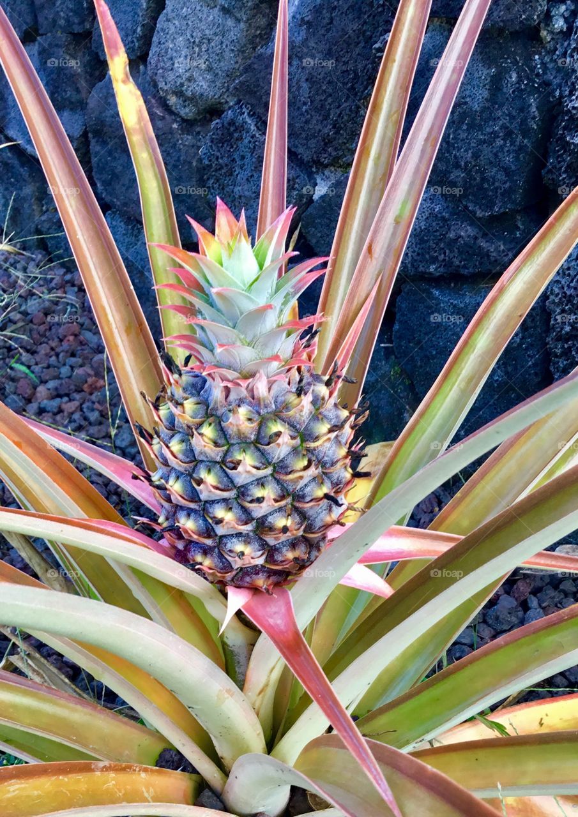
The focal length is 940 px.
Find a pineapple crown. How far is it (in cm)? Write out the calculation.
Pixel: (244, 300)
Endpoints: (218, 198), (258, 373)
Apparent size = √((258 - 218)² + (373 - 198)²) = 180 px
Physical size ≈ 12.0 cm
Distance from the camera = focal length · physical size / apparent size = 940 · 12.0 / 180 = 62.7 cm
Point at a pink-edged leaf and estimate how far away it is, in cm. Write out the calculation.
Pixel: (99, 461)
Endpoints: (23, 417), (158, 505)
Apparent size = √((158 - 23)² + (505 - 417)²) = 161 px
Physical size ≈ 12.1 cm
Distance from the camera = focal length · physical size / apparent size = 940 · 12.1 / 161 = 70.6 cm
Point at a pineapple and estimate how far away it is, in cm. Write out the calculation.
Pixel: (248, 416)
Endpoints: (241, 216), (254, 586)
Apparent size = √((254 - 241)² + (586 - 216)²) = 370 px
Physical size ≈ 24.8 cm
Distance from the camera = focal length · physical size / apparent size = 940 · 24.8 / 370 = 63.0 cm
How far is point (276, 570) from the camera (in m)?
0.655
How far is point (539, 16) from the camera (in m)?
0.930
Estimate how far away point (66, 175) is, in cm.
73.9
